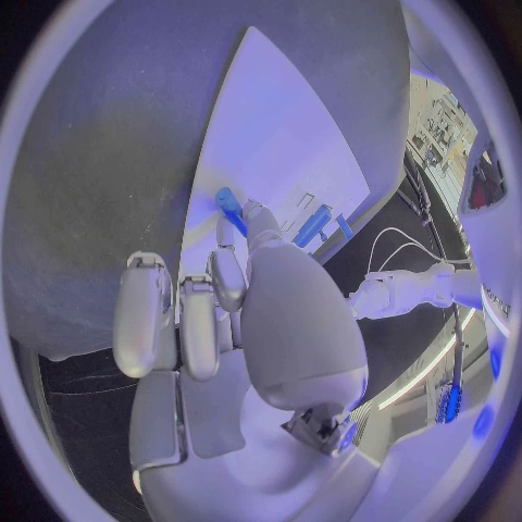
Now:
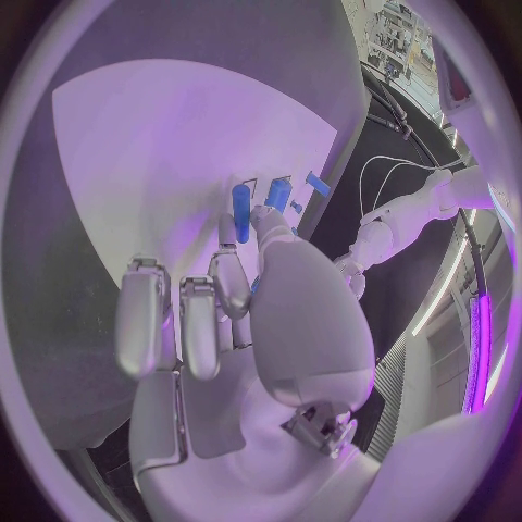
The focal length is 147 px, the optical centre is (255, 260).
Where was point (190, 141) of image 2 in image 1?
[294, 146]
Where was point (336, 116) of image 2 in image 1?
[374, 180]
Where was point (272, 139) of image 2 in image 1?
[330, 175]
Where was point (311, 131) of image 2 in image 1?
[354, 182]
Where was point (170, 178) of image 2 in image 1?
[272, 159]
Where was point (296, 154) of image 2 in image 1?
[338, 194]
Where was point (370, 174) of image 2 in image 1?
[384, 241]
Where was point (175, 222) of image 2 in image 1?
[256, 191]
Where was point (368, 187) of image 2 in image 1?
[379, 251]
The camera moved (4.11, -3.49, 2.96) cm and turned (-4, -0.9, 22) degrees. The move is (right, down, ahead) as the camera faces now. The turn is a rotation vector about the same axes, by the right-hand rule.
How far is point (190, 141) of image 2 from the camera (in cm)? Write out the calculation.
In image 1: (294, 146)
Lens distortion: too large to triangulate
Depth ≈ 7.4 cm
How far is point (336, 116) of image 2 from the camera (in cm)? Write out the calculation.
In image 1: (374, 180)
Lens distortion: too large to triangulate
Depth ≈ 20.4 cm
